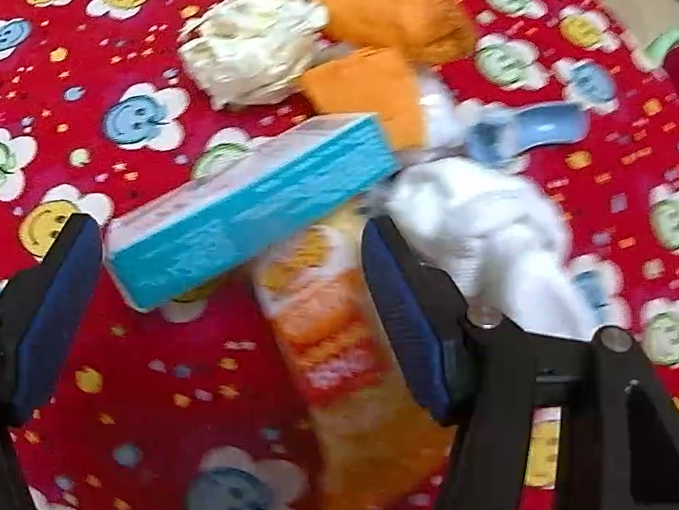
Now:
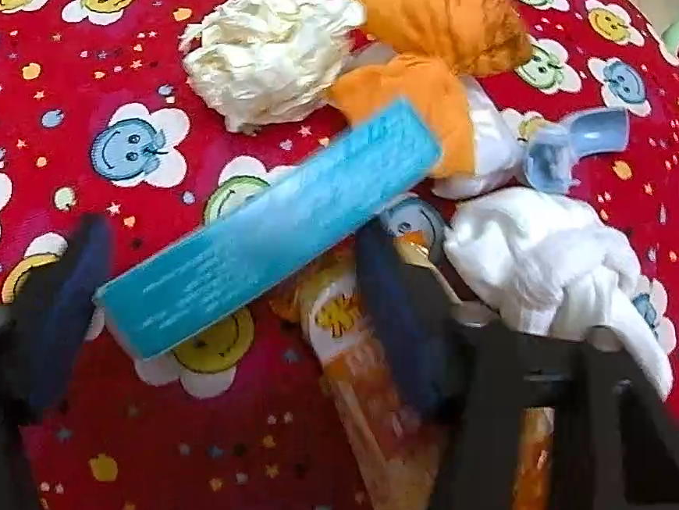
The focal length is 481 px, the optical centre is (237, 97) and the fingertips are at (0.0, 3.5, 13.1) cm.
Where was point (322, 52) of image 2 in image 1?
[291, 47]
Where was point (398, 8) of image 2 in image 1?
[352, 8]
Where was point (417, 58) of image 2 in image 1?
[371, 51]
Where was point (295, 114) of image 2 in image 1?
[272, 98]
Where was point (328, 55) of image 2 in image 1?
[296, 50]
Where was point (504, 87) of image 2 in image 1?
[462, 80]
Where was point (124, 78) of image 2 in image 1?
[136, 63]
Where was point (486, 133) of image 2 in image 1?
[434, 114]
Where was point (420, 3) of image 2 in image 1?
[370, 3]
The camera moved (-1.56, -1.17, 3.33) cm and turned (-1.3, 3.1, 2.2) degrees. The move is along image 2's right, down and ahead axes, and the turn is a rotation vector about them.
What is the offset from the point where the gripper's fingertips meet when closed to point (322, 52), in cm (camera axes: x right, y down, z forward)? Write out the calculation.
Same point in image 1: (291, 47)
Lens distortion: small
Corrected for the turn = (291, 47) rotated by (1.3, -3.1, -2.2) degrees = (263, 35)
Shift in x = 263 - 322 = -59 px
Pixels from centre = 263 - 237 = 26 px
Depth = (focal length · move right - pixels from centre · move ahead) / shift = (481 · (-1.56) - 26 · 3.33) / (-59) = (-750.36 - 86.58) / (-59) = -836.94 / (-59) = 14.2 cm
Right of the camera = (x - centre x) · depth / focal length = (322 - 237) · 14.2 / 481 = 2.5 cm
Down from the camera = (y - centre y) · depth / focal length = (52 - 97) · 14.2 / 481 = -1.3 cm
Offset = (right, down, depth) - fingertips = (2.5, -1.3, 14.2) - (0.0, 3.5, 13.1) = (2.5, -4.8, 1.1) cm
Between the fingers? no
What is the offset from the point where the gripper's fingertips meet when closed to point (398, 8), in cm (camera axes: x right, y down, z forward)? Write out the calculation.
Same point in image 1: (352, 8)
Lens distortion: small
Corrected for the turn = (352, 8) rotated by (1.3, -3.1, -2.2) degrees = (322, -6)
Shift in x = 322 - 398 = -76 px
Pixels from centre = 322 - 237 = 85 px
Depth = (focal length · move right - pixels from centre · move ahead) / shift = (481 · (-1.56) - 85 · 3.33) / (-76) = (-750.36 - 283.05) / (-76) = -1033.41 / (-76) = 13.6 cm
Right of the camera ≈ 4.8 cm
Down from the camera ≈ -2.7 cm
Offset = (right, down, depth) - fingertips = (4.8, -2.7, 13.6) - (0.0, 3.5, 13.1) = (4.8, -6.2, 0.5) cm
Between the fingers? no
